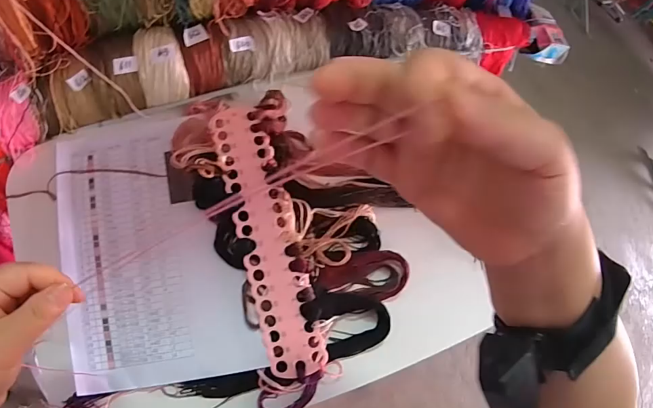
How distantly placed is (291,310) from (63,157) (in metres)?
0.32

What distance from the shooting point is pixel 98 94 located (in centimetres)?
40.2

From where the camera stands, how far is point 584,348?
7.80 inches

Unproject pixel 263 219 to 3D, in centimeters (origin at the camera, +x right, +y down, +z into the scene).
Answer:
(-6.5, 1.6, 42.7)

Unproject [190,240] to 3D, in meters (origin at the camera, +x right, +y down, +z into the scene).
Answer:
(-0.143, 0.037, 0.422)

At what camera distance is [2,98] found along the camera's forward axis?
0.36 m

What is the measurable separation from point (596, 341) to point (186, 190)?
40.2cm

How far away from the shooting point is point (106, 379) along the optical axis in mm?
348

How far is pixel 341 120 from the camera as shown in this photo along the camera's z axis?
17.6cm

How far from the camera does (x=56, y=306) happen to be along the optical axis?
0.695ft

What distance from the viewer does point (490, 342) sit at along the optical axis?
212mm

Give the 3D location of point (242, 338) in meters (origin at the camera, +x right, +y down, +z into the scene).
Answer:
(-0.082, 0.135, 0.398)

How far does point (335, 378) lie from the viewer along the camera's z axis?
0.42m

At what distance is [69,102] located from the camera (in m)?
0.40
